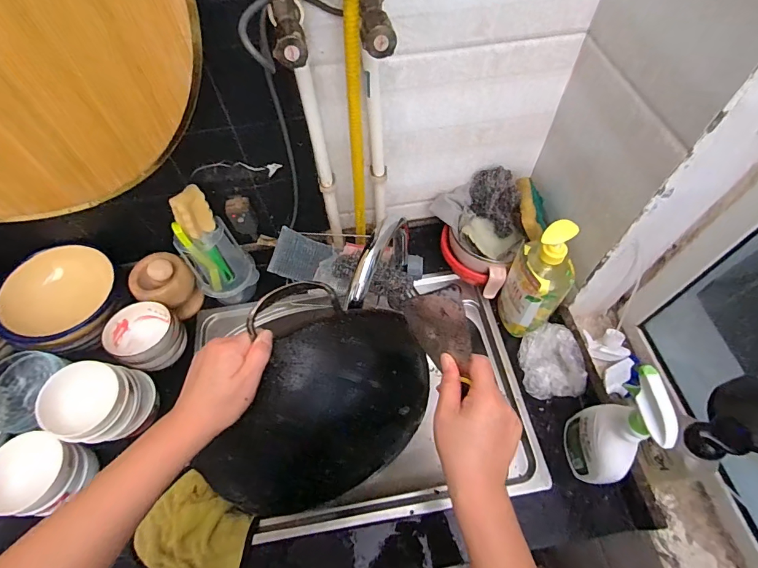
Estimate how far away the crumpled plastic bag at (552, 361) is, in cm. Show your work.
Edge pixels: (549, 322), (549, 399)
Physical size ≈ 13.7 cm
Apparent size = 399 − 322 = 77 px
Focal length ≈ 400 px
Depth = focal length × physical size / apparent size = 400 × 13.7 / 77 = 71.2 cm
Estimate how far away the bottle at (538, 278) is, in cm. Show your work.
Edge pixels: (570, 219), (511, 335)
Physical size ≈ 21.3 cm
Apparent size = √((570 − 511)² + (335 − 219)²) = 130 px
Depth = focal length × physical size / apparent size = 400 × 21.3 / 130 = 65.5 cm
